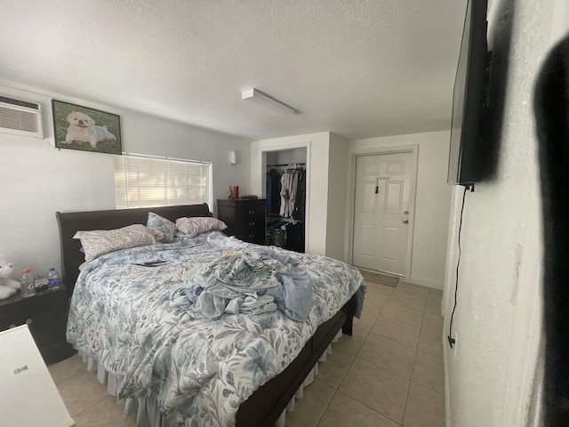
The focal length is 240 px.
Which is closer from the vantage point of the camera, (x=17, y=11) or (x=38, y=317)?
(x=17, y=11)

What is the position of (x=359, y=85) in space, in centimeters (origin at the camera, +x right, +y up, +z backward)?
(62, 105, -195)

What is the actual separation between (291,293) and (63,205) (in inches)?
93.3

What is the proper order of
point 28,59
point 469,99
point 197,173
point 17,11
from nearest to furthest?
point 469,99
point 17,11
point 28,59
point 197,173

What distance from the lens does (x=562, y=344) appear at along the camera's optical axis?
258mm

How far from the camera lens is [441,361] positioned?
1954 millimetres

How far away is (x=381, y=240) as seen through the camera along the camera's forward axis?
12.9 feet

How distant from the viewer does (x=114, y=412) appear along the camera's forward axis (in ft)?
4.89

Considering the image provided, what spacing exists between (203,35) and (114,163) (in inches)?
75.4

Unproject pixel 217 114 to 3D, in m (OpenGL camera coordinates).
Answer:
(-0.76, 1.13, -2.69)

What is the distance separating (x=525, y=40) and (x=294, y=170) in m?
3.69

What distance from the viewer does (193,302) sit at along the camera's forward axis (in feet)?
4.33

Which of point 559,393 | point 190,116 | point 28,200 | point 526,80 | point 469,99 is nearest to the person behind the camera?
point 559,393

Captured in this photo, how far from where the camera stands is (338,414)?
149 centimetres

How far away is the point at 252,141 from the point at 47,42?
9.63 feet

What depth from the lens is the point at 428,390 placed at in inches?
66.2

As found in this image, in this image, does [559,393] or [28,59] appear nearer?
[559,393]

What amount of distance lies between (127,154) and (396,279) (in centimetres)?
403

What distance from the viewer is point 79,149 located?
2.29 metres

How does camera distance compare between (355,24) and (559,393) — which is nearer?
(559,393)

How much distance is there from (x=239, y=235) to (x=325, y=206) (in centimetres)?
136

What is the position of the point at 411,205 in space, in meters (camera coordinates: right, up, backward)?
(1.91, 0.11, -3.56)

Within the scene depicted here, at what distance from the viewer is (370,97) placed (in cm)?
219
